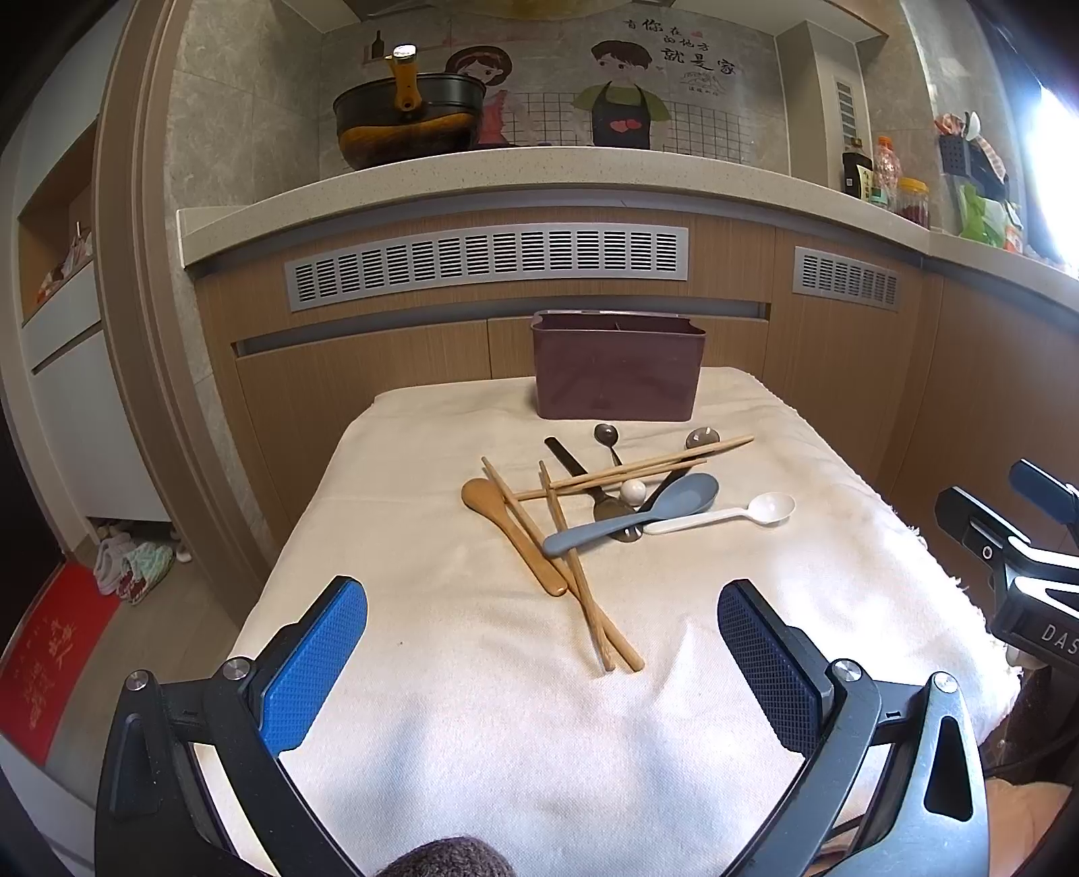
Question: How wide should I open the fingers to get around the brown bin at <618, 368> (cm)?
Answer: 17.9

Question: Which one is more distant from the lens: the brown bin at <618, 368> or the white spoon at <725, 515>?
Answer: brown bin

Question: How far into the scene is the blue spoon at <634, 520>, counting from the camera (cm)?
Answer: 29.5

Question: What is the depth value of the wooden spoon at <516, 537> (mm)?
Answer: 295

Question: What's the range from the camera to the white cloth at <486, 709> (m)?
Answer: 0.180

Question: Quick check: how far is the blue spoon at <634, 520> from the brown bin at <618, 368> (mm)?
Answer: 190

